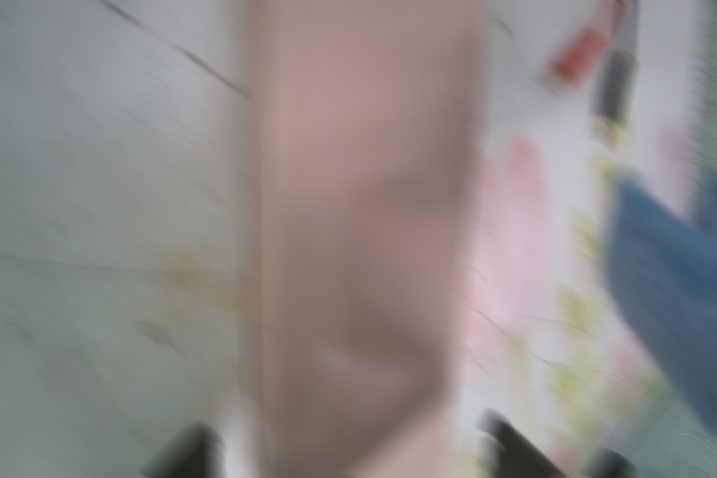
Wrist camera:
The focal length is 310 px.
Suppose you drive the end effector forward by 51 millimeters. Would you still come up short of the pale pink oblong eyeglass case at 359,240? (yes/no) no
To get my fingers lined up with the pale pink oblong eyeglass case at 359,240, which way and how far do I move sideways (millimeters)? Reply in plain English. The left/right gap between the gripper fingers and the pale pink oblong eyeglass case at 359,240 measures 1 millimeter right.
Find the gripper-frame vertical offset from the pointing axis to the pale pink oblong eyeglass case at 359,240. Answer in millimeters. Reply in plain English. For the arm to point straight at the pale pink oblong eyeglass case at 359,240, its up/down shift in the gripper's own frame is 54 millimeters up.
